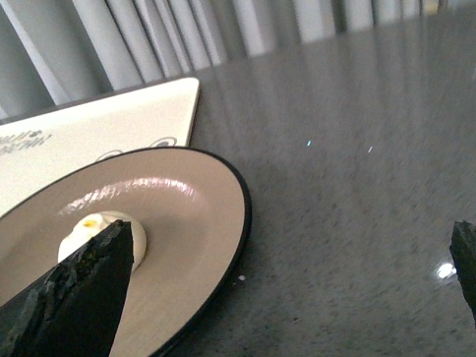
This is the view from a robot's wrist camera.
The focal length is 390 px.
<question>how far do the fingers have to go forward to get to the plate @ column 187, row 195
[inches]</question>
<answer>7.4 inches more.</answer>
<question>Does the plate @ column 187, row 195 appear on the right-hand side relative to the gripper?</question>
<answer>Nope</answer>
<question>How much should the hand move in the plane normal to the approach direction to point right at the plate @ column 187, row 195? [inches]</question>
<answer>Move 2.5 inches to the left and 5.2 inches down.</answer>
